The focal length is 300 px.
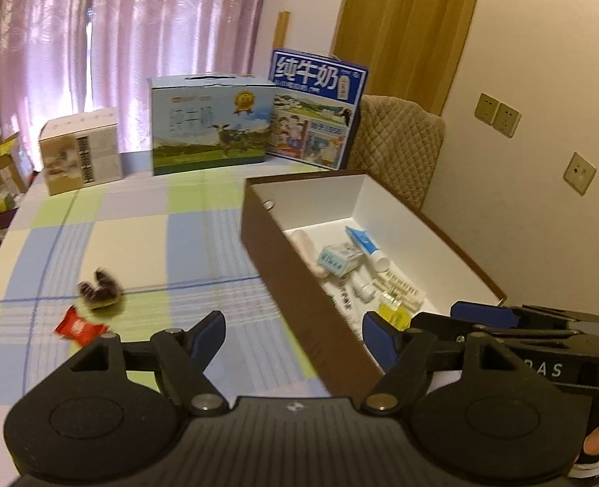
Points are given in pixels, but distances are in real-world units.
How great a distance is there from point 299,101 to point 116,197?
1.518 ft

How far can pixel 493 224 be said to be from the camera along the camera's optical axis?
82.5 cm

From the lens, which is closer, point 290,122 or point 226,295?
point 226,295

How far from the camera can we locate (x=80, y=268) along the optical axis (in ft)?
1.216

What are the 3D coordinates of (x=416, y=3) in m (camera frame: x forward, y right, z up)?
(0.611, 0.346, 0.703)

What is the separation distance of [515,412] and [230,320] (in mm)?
363

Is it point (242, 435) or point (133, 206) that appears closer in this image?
point (242, 435)

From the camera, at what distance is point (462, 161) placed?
900 millimetres

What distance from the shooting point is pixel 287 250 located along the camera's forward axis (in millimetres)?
340

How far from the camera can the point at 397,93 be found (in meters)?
0.818

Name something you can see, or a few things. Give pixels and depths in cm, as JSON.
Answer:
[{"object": "checked counter", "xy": [143, 238], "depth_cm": 44.9}, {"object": "brown box", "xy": [303, 305], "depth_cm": 33.0}]

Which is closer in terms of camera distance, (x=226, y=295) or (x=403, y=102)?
(x=226, y=295)

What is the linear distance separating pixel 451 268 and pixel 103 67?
1.593m

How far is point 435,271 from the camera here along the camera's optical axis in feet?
1.449

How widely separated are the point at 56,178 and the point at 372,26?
85.9cm

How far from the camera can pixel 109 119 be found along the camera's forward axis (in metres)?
0.480

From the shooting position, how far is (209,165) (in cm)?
64.3

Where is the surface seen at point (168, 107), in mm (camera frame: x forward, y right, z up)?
(503, -258, 269)
